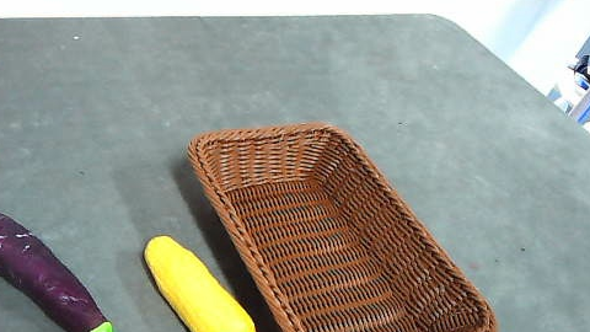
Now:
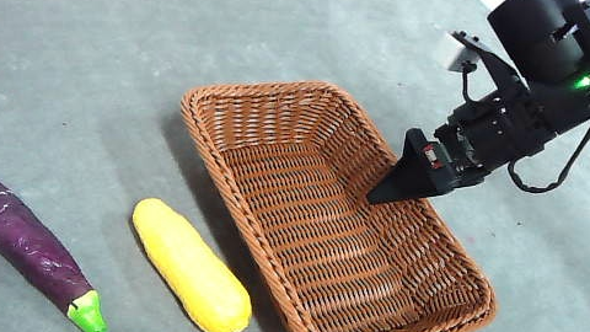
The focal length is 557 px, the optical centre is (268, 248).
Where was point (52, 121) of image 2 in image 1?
[71, 170]
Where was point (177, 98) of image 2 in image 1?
[185, 145]
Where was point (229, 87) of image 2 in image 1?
[233, 132]
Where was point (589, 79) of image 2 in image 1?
moved
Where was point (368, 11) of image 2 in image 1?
[367, 57]
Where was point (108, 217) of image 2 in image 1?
[122, 255]
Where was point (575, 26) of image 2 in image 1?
moved
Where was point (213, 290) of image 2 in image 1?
[219, 318]
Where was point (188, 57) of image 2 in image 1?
[197, 107]
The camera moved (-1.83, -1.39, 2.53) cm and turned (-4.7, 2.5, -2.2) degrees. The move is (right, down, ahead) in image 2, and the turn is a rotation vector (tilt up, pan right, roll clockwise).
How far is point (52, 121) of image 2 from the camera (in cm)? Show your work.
Same point in image 1: (71, 170)
Lens distortion: small
With the camera's turn undone = (71, 170) rotated by (4.7, -2.5, 2.2) degrees = (44, 113)
Parallax in x = 44 − 52 = -8 px, too small to triangulate
Depth ≈ 51.5 cm
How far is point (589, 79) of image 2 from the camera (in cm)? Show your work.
Same point in image 1: it moved, so can't triangulate
Depth ≈ 38.0 cm
